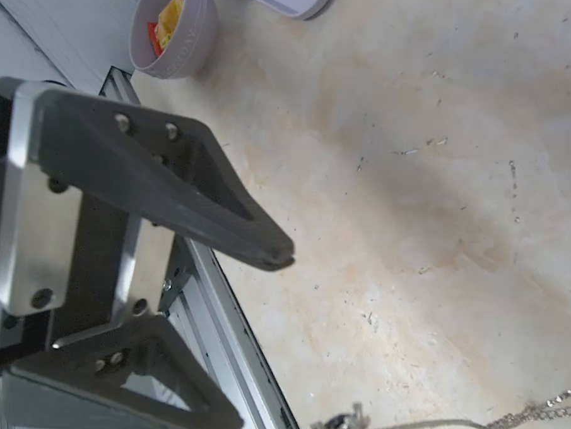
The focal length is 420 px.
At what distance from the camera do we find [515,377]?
21.8 cm

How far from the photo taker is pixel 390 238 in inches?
11.37

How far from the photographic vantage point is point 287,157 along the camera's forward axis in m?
0.378

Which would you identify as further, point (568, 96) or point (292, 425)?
point (292, 425)

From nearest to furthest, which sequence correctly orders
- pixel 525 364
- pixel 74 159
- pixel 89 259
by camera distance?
1. pixel 74 159
2. pixel 89 259
3. pixel 525 364

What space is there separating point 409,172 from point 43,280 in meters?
0.223

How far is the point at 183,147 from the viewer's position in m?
0.159

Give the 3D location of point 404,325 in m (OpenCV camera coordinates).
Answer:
(0.078, 0.067, 0.269)

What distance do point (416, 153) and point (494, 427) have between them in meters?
0.162

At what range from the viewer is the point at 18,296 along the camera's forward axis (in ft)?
0.462

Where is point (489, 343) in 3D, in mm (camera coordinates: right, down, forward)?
(116, 68, 231)

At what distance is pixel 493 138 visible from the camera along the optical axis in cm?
25.2

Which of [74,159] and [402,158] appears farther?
[402,158]

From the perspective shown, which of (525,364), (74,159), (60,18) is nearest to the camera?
(74,159)

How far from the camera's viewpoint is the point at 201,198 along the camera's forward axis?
125 mm

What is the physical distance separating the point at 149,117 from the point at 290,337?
229 millimetres

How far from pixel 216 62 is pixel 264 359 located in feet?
1.007

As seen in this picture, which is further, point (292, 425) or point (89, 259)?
point (292, 425)

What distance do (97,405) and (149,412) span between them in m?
0.017

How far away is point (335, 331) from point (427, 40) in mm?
204

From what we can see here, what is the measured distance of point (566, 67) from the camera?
23.0 centimetres

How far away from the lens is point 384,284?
0.285 m

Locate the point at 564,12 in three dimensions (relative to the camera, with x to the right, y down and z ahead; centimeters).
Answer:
(15.9, -10.7, 23.7)
